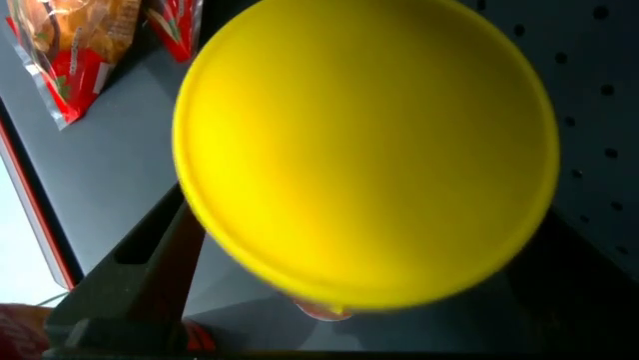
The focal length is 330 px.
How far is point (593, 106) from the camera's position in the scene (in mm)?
172

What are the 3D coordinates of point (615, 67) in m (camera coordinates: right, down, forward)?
(0.139, -0.053, 0.156)

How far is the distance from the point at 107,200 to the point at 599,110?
1.148 ft

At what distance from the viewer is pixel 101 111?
1.063ft

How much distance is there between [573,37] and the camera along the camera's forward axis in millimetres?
163

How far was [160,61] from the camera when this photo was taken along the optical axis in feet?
1.162

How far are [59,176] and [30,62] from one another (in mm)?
149

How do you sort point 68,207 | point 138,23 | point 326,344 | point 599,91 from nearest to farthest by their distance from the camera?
point 599,91, point 326,344, point 68,207, point 138,23

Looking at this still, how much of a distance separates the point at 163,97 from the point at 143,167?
8.1cm

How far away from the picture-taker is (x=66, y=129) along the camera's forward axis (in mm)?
314

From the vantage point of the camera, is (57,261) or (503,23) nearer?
(503,23)

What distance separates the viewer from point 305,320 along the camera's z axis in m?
0.235

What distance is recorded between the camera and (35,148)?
0.303 meters

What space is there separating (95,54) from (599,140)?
0.389m

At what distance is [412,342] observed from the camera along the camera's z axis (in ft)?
0.750

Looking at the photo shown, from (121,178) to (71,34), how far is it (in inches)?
5.17

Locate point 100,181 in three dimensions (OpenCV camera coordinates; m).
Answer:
(-0.194, 0.000, 0.291)

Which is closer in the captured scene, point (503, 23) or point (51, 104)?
point (503, 23)

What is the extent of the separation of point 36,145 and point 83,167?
5.4cm

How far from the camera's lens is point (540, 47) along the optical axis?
0.178 m

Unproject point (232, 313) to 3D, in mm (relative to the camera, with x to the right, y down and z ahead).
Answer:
(-65, 97, 242)

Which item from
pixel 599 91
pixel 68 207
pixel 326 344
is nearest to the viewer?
pixel 599 91

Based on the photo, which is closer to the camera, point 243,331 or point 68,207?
point 243,331
